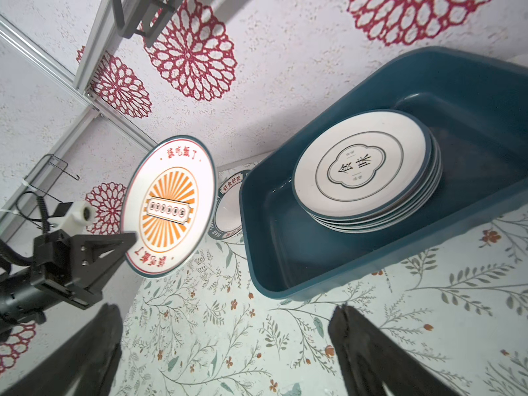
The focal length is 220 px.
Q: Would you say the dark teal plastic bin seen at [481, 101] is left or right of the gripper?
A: Easy: right.
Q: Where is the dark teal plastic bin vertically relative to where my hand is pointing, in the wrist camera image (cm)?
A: Estimate: 6.0 cm up.
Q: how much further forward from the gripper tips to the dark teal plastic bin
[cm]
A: I'd say 21.7 cm.
